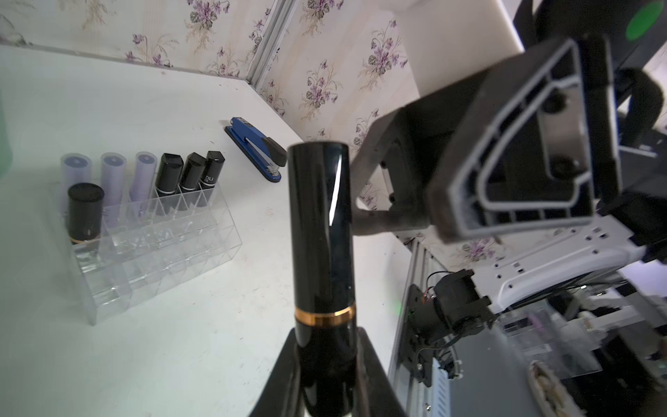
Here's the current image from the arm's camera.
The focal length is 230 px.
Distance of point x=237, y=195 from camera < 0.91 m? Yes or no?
yes

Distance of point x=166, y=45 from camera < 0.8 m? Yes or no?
yes

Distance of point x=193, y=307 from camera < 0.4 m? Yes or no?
yes

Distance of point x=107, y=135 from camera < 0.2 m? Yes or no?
no

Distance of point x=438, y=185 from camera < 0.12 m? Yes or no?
yes

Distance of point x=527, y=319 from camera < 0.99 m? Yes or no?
yes

